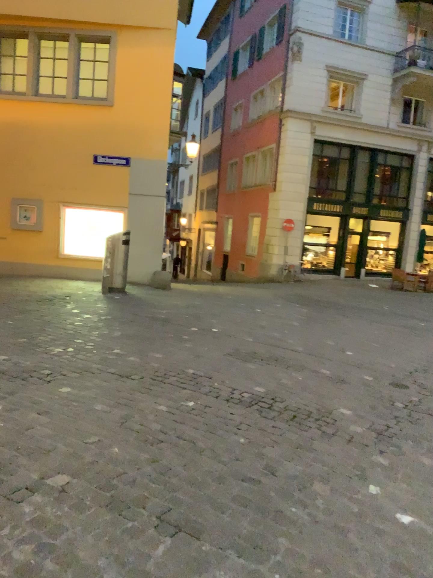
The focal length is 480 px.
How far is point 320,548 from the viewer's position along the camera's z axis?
206 centimetres

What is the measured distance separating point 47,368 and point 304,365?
248 centimetres

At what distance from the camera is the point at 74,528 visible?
2047 mm

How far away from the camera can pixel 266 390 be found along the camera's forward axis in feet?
13.3

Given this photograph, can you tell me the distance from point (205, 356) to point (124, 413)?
171 cm

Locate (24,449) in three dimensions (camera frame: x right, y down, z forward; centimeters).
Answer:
(-108, 95, 272)

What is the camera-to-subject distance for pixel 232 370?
4539 mm

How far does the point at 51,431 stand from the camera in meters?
2.97

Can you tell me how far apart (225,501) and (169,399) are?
4.52 feet

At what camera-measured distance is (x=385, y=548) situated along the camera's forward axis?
210cm

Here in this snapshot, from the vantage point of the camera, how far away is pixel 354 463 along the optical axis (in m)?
2.86

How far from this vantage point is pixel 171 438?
117 inches

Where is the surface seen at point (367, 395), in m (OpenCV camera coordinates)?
(1.31, 0.97, 4.14)

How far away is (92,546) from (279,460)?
4.03 feet

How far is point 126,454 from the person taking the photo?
8.97 ft

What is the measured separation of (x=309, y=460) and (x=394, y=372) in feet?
7.84

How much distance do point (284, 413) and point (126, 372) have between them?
1.48 meters

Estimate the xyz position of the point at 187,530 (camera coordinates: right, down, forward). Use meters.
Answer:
(-0.13, 1.09, 2.11)
